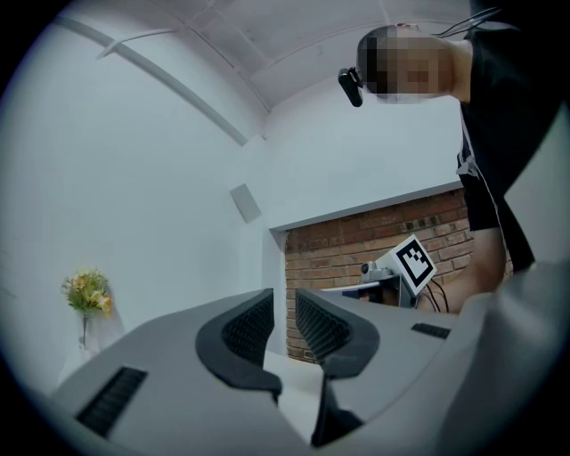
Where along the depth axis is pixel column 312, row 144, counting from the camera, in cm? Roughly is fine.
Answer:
83 cm.
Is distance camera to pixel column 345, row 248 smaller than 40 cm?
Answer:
No.
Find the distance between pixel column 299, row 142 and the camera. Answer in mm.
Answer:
895 mm.
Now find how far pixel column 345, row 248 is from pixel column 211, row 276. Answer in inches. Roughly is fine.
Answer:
27 in.
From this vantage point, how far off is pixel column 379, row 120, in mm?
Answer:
611 mm.
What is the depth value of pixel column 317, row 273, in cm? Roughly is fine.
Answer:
71 cm.
